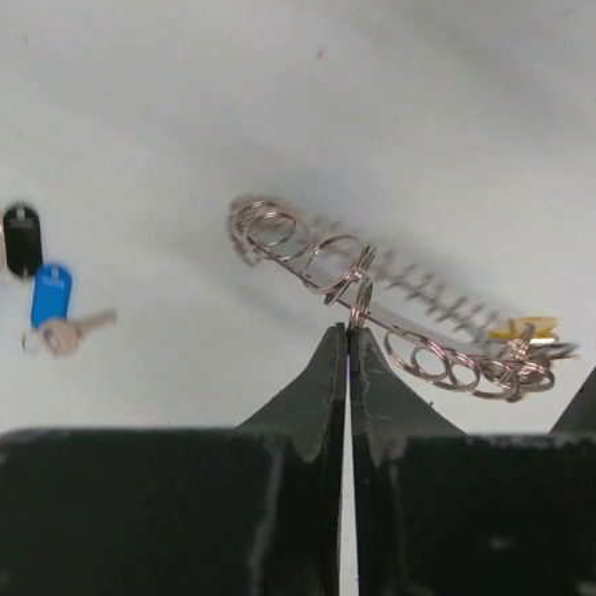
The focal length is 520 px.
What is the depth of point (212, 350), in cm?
33.9
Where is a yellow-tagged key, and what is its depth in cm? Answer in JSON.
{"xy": [514, 327], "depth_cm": 32.6}
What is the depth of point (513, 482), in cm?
3.3
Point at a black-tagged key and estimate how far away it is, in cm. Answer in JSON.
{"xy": [23, 244], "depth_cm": 33.2}
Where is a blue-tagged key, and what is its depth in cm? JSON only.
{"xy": [52, 280], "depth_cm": 33.3}
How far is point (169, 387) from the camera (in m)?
0.344
